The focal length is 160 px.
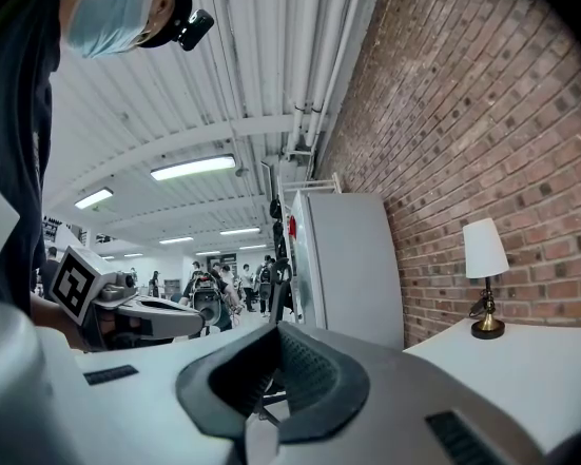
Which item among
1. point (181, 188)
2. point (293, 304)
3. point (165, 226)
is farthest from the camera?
point (165, 226)

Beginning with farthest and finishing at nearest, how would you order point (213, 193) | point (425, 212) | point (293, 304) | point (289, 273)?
1. point (213, 193)
2. point (293, 304)
3. point (289, 273)
4. point (425, 212)

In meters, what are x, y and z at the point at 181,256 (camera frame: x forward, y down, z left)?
(3.931, 0.656, 3.086)

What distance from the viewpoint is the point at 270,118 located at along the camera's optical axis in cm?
173.2

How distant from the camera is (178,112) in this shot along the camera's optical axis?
137.8 centimetres

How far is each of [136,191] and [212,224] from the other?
1925 mm

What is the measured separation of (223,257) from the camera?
161.17 inches

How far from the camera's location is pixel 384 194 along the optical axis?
1.03 m

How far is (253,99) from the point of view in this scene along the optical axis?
1.51 meters

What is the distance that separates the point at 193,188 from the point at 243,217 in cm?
140.9

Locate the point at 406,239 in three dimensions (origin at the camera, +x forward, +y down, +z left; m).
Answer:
(0.865, 0.034, -0.706)

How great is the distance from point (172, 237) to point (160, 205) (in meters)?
1.07

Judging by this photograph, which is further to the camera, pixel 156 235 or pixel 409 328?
pixel 156 235

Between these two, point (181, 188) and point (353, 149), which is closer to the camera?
point (353, 149)

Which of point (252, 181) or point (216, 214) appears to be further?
point (216, 214)

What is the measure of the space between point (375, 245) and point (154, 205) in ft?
14.30

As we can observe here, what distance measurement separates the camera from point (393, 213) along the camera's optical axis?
96.2cm

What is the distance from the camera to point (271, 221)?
409.9 cm

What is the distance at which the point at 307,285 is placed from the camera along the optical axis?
892mm

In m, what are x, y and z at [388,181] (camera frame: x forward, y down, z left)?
(0.973, -0.344, -0.655)

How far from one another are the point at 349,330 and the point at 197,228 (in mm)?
4211

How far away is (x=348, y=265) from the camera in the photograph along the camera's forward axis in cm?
83.7

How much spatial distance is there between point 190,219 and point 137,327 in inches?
169.98
